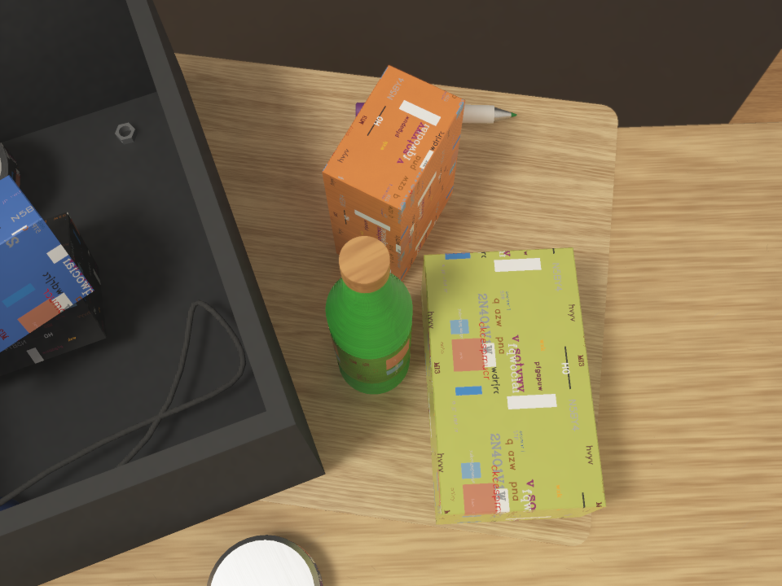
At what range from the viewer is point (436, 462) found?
0.63 meters

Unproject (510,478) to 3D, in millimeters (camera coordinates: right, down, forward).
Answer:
(83, 129, 606)

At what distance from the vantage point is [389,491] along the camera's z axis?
694 mm

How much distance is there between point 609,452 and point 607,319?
0.11m

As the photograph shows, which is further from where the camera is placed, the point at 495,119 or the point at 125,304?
the point at 495,119

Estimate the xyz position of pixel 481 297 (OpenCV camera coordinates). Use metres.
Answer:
(0.068, 0.003, 0.650)

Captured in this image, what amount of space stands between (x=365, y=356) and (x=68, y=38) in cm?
36.3

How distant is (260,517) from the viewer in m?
0.69

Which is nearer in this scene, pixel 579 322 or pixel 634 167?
pixel 579 322

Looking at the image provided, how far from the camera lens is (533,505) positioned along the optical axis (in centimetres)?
60.0

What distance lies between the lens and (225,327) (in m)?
0.71

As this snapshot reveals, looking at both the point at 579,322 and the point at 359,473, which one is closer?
the point at 579,322

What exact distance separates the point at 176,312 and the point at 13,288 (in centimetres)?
17.1

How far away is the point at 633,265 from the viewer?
758 millimetres

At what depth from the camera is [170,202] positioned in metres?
0.77

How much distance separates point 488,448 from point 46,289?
0.33 meters

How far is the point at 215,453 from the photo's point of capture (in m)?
0.48
